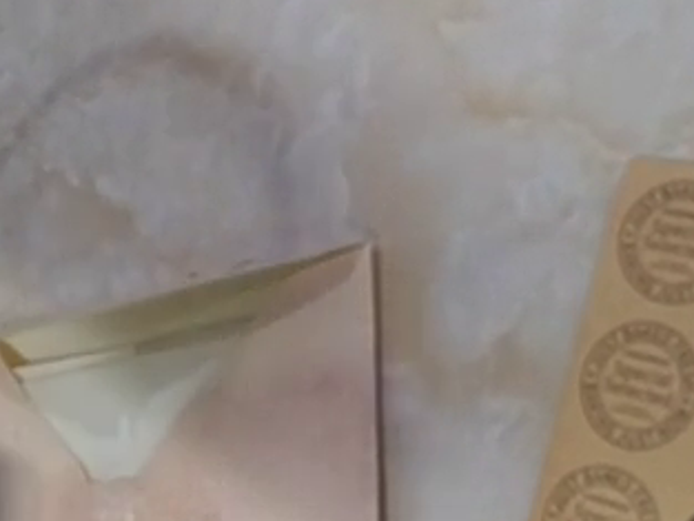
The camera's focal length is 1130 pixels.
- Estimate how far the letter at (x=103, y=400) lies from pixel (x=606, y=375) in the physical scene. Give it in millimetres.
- Approximately 147 mm.
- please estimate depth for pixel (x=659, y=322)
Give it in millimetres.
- Approximately 210 mm.
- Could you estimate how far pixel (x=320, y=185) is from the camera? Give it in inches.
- Approximately 10.6 in.
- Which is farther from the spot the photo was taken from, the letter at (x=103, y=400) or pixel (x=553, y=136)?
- The letter at (x=103, y=400).
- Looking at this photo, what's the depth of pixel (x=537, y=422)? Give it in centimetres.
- Approximately 22.2 cm.
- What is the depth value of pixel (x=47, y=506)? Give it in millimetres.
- Approximately 309 mm.
